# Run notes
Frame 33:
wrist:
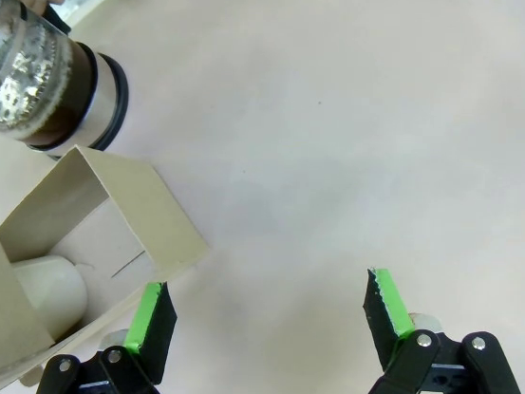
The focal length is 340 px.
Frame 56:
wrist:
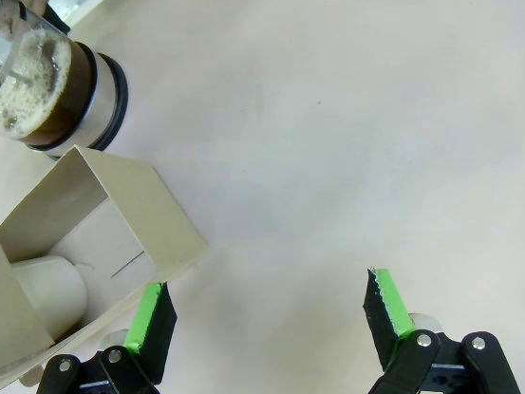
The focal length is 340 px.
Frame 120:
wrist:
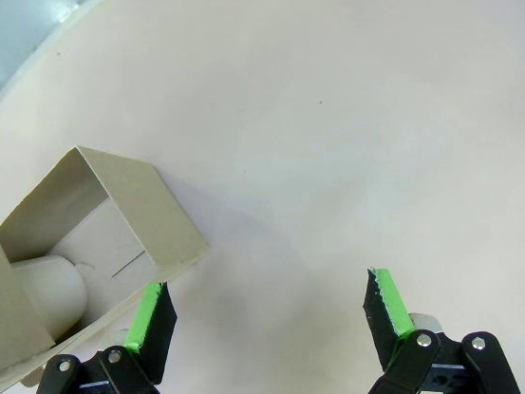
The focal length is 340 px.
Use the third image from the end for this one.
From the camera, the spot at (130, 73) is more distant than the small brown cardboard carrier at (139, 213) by 0.086 m.
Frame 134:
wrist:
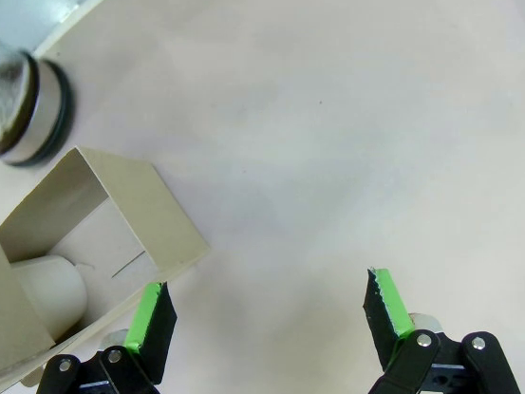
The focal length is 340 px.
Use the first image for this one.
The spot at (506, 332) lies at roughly 0.208 m from the camera.
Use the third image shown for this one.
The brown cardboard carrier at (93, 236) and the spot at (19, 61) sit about 1.785 m from each other.
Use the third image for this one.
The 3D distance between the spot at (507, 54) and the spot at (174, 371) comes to 0.382 m.
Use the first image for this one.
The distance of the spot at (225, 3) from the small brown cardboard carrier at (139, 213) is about 0.193 m.
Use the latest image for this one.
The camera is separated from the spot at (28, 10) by 1.437 m.
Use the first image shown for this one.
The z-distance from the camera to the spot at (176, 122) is 0.259 m.
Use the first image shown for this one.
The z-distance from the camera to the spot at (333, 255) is 0.235 m.
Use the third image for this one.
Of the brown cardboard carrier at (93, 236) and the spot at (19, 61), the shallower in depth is the brown cardboard carrier at (93, 236).
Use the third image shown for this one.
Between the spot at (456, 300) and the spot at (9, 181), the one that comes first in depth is the spot at (456, 300).
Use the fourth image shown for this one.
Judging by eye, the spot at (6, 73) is 0.208 m from the camera.
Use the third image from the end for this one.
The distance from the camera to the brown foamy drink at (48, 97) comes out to 0.189 m.
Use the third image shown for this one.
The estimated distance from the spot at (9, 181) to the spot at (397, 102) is 0.363 m.
